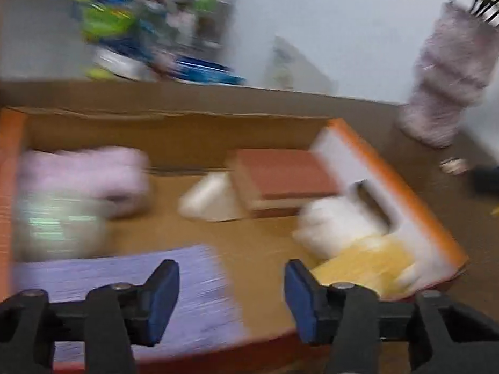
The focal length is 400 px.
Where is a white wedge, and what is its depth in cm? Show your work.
Position in the image: (208, 198)
Endpoints: (199, 180), (214, 221)
Size in pixels = √((214 − 199)² + (221 − 180)²) = 44 px
True size ≈ 4.0 cm
Distance from the camera = focal length × true size ÷ size in pixels = 400 × 4.0 ÷ 44 = 36.4 cm
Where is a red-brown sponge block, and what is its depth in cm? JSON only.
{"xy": [283, 177], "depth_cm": 38.3}
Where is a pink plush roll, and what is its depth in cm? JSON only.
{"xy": [84, 177], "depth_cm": 29.9}
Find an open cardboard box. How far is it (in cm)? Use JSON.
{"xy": [181, 129], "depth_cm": 36.8}
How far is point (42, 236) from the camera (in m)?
0.239
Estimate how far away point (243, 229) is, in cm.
35.7
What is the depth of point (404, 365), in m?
0.269
